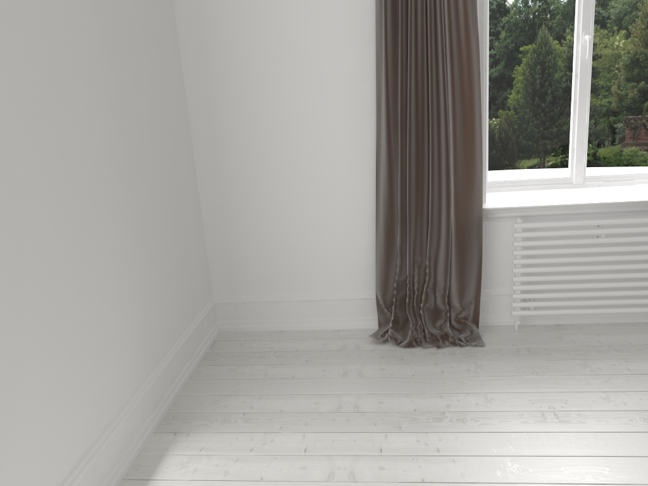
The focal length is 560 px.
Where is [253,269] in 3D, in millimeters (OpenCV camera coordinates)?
(-398, 152, 3162)

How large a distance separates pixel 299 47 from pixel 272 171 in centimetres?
65

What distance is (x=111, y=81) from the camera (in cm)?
214

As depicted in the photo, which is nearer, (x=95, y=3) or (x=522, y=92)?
(x=95, y=3)

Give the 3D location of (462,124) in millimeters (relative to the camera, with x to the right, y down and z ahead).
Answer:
(667, -572, 2707)

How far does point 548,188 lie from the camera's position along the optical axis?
319 cm

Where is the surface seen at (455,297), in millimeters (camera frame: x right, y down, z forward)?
(684, 282, 2922)

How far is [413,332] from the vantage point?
2911 millimetres

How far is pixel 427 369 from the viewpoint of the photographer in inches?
105

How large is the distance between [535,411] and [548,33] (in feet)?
6.48

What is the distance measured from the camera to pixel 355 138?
114 inches

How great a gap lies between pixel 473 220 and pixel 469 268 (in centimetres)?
25

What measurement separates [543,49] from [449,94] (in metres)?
0.76

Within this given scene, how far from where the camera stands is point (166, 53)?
2691mm

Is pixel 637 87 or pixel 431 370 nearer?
pixel 431 370

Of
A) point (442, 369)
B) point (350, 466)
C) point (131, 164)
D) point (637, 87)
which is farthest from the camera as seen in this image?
point (637, 87)

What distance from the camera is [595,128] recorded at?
3106mm

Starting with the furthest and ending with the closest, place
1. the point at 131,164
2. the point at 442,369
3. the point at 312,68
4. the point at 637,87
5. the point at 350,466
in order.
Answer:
the point at 637,87 > the point at 312,68 > the point at 442,369 > the point at 131,164 > the point at 350,466

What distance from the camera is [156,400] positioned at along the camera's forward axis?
7.89 ft

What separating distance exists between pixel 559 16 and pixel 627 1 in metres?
0.34

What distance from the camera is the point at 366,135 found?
114 inches

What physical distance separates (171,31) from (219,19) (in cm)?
25

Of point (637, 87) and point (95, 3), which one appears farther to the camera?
point (637, 87)
